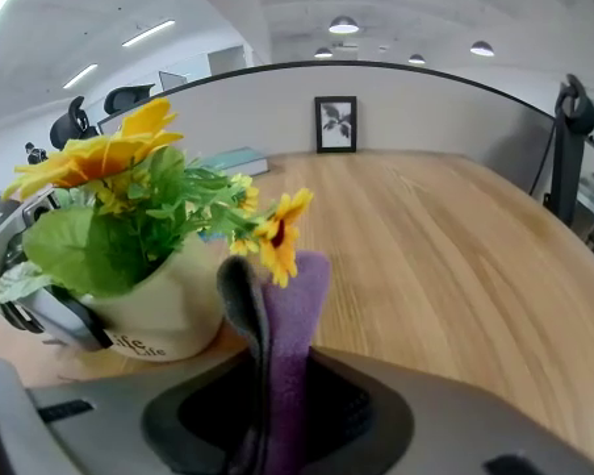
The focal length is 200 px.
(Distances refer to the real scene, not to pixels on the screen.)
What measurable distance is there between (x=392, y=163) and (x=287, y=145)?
296 millimetres

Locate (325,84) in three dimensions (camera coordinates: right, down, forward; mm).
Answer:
(82, -408, 460)

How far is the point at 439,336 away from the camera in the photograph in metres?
0.13

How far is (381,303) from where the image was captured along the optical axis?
162 mm

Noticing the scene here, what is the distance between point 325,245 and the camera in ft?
0.75

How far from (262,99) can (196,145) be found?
0.24 m

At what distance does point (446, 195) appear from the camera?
32.0 centimetres

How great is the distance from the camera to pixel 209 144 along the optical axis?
0.54 m

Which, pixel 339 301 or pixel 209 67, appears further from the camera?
pixel 209 67

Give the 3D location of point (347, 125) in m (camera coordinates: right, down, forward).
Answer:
(0.142, -0.308, 0.505)

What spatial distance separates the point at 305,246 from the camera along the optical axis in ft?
0.75

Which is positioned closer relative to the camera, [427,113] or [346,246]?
[346,246]

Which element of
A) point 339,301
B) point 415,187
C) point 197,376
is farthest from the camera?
point 415,187

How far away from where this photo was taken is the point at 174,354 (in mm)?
123

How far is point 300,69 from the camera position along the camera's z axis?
1.423 feet

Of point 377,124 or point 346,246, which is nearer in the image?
point 346,246

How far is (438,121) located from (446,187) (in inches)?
13.04

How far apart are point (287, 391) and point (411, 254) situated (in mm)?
191

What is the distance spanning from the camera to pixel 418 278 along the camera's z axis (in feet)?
0.59

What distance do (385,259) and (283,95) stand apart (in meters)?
0.51

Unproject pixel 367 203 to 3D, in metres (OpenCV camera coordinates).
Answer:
(0.110, -0.054, 0.301)

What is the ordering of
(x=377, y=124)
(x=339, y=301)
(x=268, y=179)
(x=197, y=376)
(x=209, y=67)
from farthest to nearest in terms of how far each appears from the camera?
(x=209, y=67), (x=377, y=124), (x=268, y=179), (x=339, y=301), (x=197, y=376)

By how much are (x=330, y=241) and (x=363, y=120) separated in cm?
46.5
